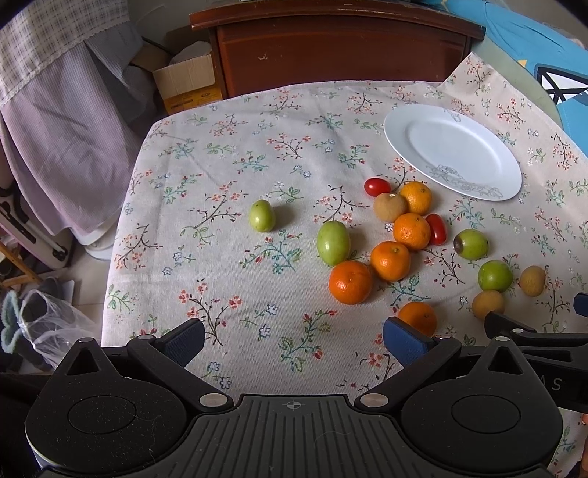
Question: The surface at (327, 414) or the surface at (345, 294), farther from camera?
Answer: surface at (345, 294)

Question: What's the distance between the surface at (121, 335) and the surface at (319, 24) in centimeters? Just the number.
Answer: 45.8

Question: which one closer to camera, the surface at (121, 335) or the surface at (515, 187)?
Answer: surface at (121, 335)

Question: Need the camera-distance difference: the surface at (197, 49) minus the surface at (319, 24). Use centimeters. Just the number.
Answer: 21.8

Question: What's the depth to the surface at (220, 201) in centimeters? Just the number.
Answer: 27.1

